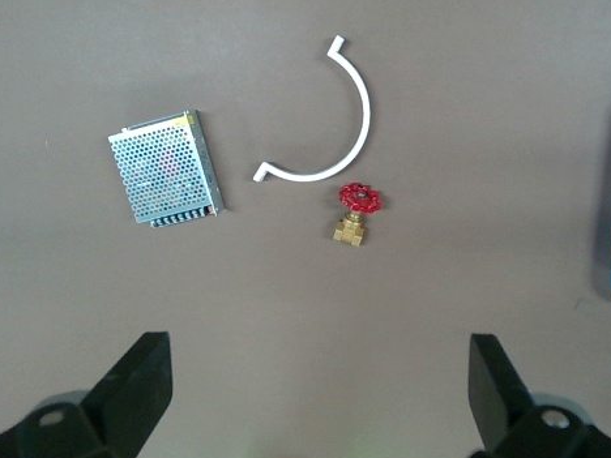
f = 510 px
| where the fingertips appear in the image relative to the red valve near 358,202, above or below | Below |
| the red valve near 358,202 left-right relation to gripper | Right |
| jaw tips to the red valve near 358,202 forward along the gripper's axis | 16.8 inches |
